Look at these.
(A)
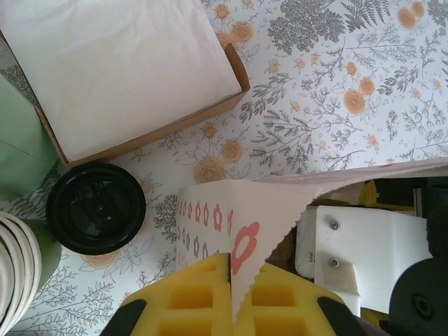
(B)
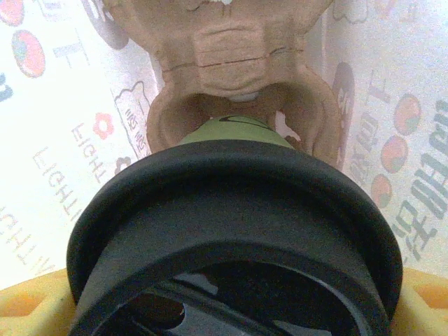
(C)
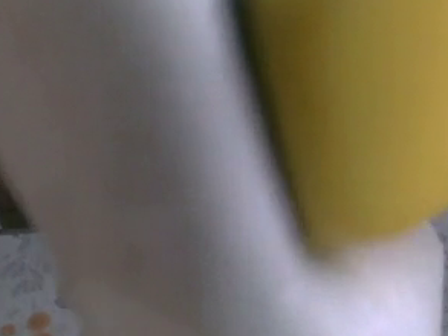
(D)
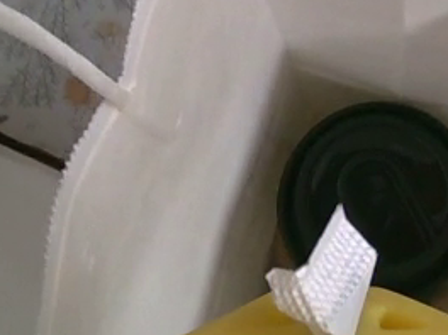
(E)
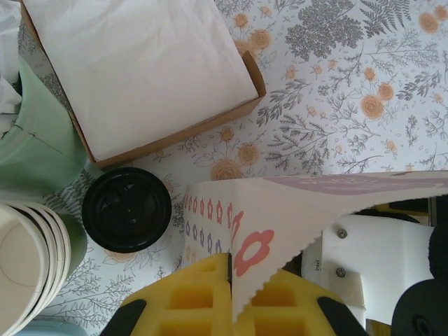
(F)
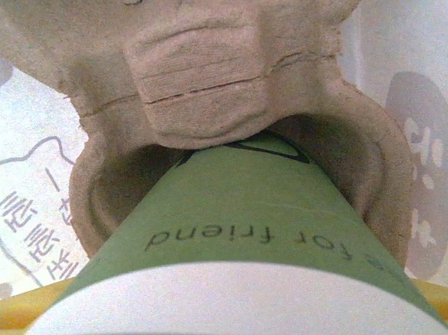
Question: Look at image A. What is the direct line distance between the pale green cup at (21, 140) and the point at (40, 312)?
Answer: approx. 0.180m

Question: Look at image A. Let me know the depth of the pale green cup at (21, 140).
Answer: approx. 0.204m

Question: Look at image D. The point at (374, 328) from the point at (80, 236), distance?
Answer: approx. 0.097m

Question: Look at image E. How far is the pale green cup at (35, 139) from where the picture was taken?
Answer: approx. 0.192m

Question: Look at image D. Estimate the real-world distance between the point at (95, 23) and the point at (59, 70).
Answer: approx. 0.040m

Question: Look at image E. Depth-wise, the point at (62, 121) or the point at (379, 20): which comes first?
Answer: the point at (62, 121)

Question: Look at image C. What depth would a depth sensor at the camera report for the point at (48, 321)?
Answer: approx. 0.729m

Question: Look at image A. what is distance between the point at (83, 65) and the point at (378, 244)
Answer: approx. 0.299m

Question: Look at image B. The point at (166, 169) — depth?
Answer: approx. 0.064m

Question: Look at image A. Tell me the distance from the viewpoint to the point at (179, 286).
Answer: approx. 0.071m

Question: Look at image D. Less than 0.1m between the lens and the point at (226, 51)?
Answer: no

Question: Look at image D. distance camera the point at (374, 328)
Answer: approx. 0.079m

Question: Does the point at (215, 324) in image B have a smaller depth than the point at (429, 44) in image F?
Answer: yes

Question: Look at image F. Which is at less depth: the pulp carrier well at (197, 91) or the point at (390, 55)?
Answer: the pulp carrier well at (197, 91)

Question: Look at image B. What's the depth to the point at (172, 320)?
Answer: approx. 0.077m

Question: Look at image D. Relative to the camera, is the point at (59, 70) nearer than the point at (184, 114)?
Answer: no

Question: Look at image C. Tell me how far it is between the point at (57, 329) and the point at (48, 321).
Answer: approx. 0.022m

